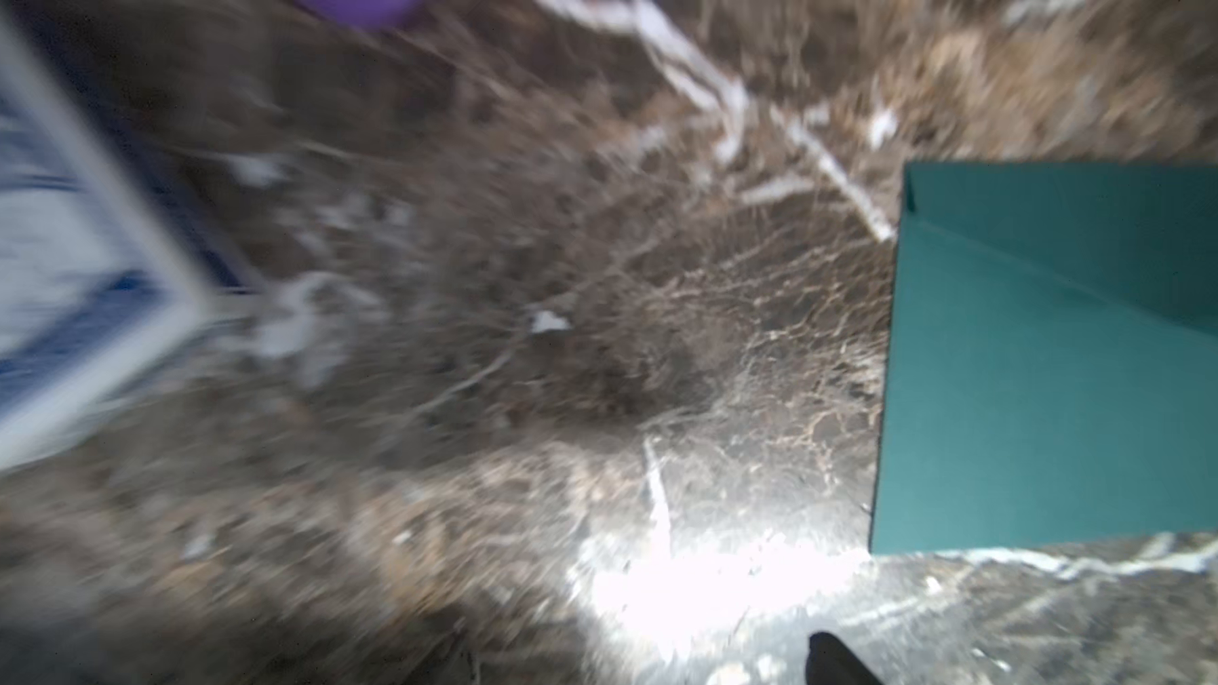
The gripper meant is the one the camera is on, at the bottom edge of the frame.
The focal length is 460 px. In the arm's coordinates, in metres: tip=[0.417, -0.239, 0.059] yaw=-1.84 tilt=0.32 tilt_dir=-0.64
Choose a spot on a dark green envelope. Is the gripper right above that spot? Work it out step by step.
Dark green envelope: at (1081, 394)
Spot straight below the gripper: (612, 550)
Error right in the picture ≈ 0.146 m
Error up in the picture ≈ 0.041 m
Picture right, in the arm's axes = (cos(yaw), sin(yaw)) = (cos(-1.84), sin(-1.84)) = (-0.266, -0.964)
Picture up, in the arm's axes = (-sin(yaw), cos(yaw)) = (0.964, -0.266)
Move = error right × picture right + error up × picture up = 0.146 × (-0.266, -0.964) + 0.041 × (0.964, -0.266) = (0.001, -0.152) m
Target = tip + move = (0.417, -0.239) + (0.001, -0.152) = (0.418, -0.391) m
Length of the move = √(0.001² + (-0.152)²) = 0.152 m
Lined up (within 0.02 m)? 0.152 ≥ 0.02, so no
